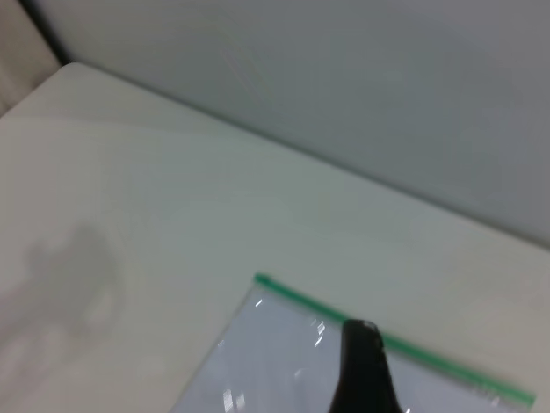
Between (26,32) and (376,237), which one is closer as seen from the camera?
(376,237)

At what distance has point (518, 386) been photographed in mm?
530

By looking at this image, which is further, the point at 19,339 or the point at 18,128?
the point at 18,128

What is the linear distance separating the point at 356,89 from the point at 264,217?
21.0 cm

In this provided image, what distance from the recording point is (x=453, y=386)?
540 mm

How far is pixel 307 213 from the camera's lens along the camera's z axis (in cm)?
69.1

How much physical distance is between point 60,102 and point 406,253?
630 mm

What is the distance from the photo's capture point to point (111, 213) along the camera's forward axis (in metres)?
0.750

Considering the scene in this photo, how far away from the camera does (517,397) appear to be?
0.523 meters

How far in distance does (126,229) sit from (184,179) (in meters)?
0.106

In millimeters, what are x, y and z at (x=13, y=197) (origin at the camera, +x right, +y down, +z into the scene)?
(-388, -14, 797)

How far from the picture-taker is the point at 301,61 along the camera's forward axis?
59.7 centimetres

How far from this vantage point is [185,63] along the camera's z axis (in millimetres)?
742

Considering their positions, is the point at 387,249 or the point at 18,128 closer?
the point at 387,249

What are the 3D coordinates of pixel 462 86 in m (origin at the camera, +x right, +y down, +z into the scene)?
(0.172, -0.110, 0.498)

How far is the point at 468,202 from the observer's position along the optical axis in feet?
2.100

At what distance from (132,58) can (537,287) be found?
24.95 inches
